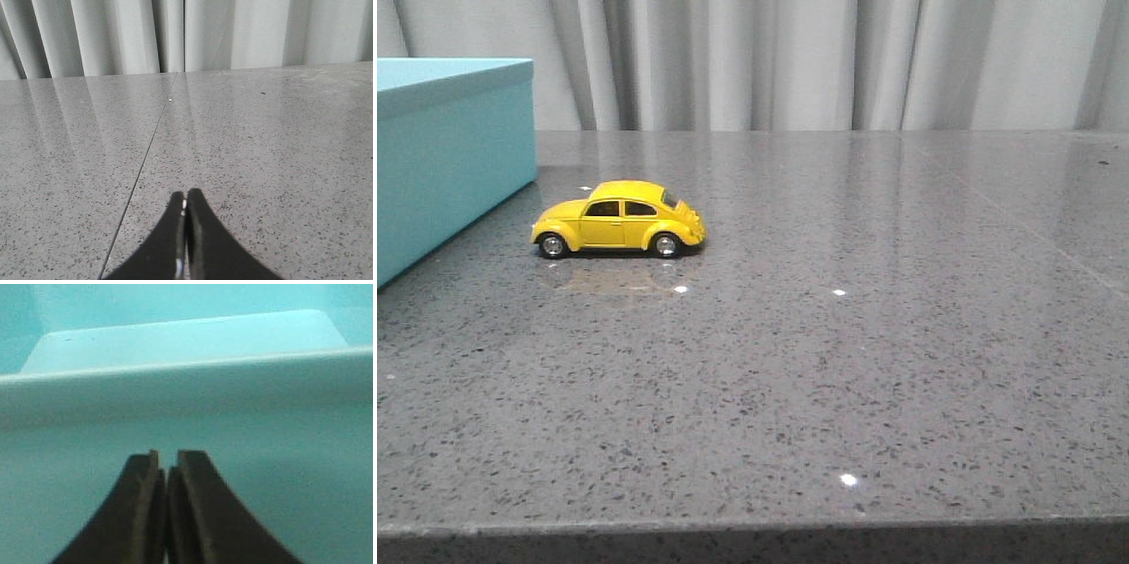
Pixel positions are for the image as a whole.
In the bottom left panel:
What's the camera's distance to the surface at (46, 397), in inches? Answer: It's 6 inches away.
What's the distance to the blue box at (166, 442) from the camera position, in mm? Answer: Looks like 151 millimeters.
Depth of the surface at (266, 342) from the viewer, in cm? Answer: About 40 centimeters from the camera.
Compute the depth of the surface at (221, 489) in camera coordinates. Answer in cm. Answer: Maybe 10 centimeters.
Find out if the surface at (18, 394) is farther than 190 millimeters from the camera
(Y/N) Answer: N
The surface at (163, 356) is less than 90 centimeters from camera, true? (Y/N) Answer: Y
